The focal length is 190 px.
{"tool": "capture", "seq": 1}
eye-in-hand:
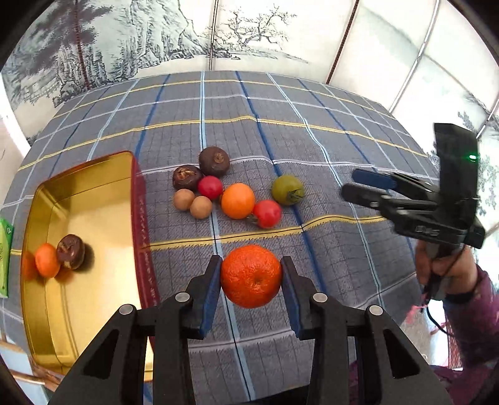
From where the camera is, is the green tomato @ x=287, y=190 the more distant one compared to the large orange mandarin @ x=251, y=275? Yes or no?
Yes.
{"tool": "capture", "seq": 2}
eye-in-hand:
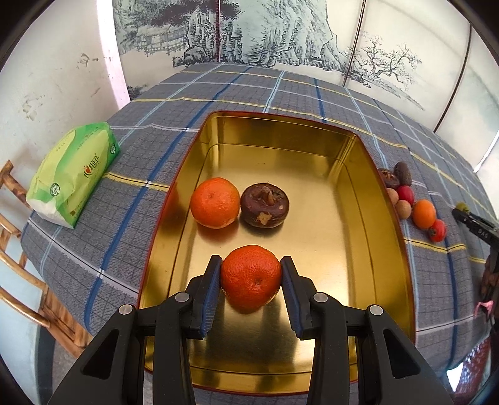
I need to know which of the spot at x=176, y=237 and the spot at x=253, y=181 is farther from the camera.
spot at x=253, y=181
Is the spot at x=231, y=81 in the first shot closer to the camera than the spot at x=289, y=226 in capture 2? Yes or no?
No.
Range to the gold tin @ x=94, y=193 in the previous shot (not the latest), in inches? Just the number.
7.9
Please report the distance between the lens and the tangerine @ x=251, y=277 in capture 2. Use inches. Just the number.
3.9
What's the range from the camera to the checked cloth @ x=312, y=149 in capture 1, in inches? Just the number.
12.1
